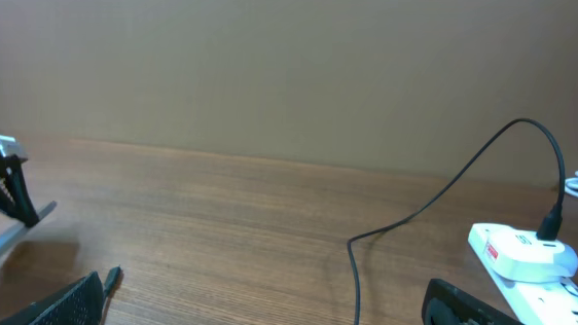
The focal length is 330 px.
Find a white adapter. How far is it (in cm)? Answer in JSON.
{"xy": [530, 266], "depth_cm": 30.5}
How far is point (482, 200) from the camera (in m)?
0.508
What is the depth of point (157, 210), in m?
0.484
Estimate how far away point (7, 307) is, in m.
0.323
